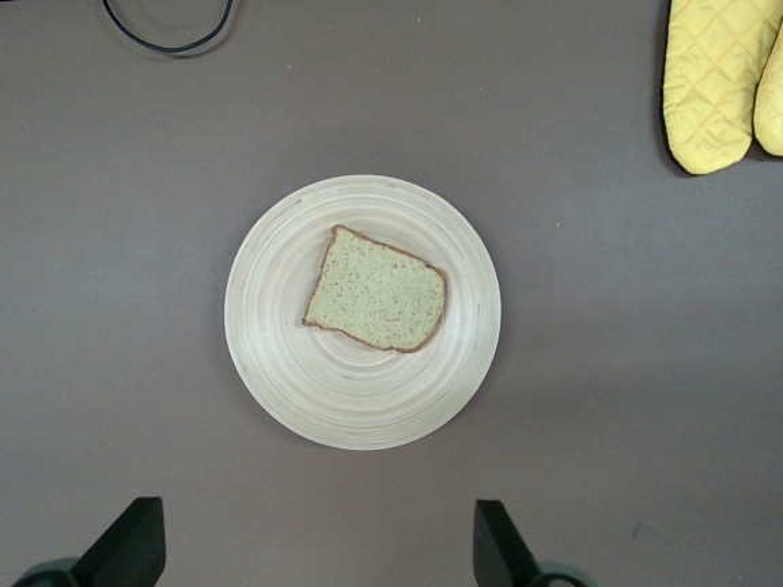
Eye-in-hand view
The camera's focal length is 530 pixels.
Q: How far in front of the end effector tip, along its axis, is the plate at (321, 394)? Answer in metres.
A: 0.435
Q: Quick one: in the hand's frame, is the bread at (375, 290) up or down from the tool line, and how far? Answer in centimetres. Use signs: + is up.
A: 7.1
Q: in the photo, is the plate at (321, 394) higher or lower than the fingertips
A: higher
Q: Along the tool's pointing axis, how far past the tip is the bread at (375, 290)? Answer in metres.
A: 0.423
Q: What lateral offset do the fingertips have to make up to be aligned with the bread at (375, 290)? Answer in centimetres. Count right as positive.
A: 3.5
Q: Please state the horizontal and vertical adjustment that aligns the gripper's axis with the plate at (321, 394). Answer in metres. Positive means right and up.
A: (-0.026, -0.048)
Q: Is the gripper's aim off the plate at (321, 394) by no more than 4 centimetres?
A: no
